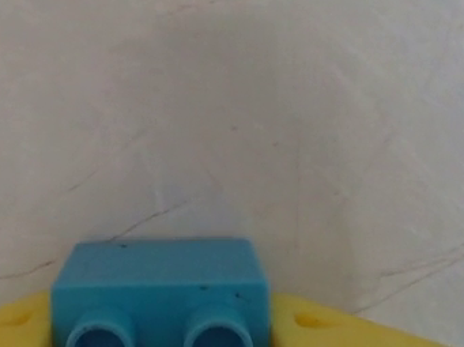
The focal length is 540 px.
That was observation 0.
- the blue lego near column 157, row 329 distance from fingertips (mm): 17
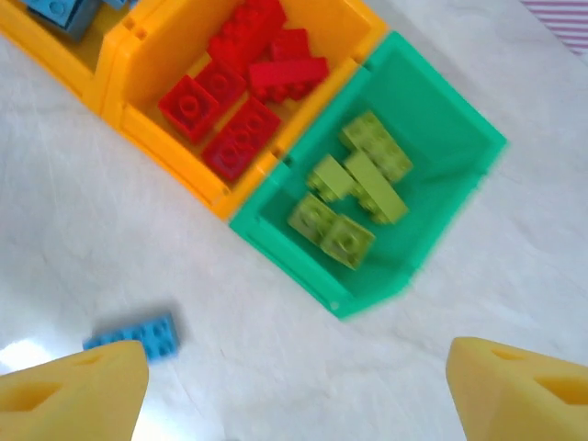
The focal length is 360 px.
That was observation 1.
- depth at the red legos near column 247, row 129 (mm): 288
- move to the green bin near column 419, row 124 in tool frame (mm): right: 106, then up: 13, then forward: 238
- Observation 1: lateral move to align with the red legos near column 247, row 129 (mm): left: 36
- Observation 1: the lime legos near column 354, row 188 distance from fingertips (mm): 219
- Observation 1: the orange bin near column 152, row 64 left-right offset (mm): left: 98
